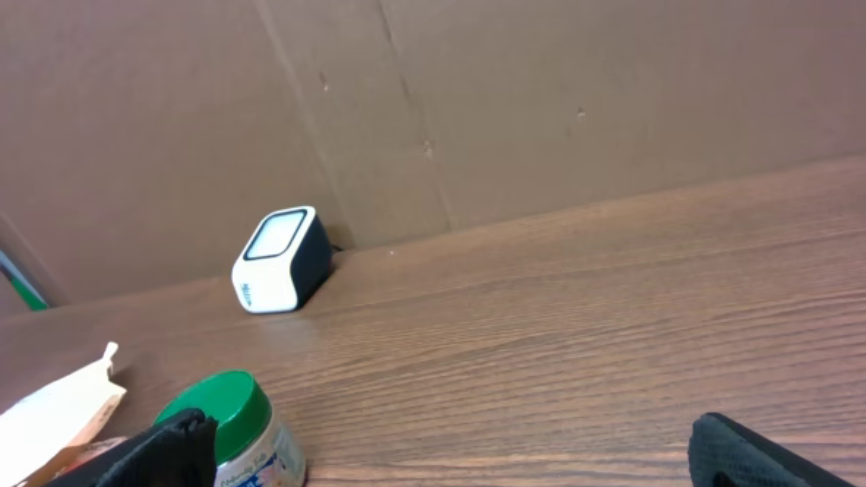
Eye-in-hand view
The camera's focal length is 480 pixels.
**What's the fingertip-to-target distance if the target is the jar?**
roughly 0.246 metres

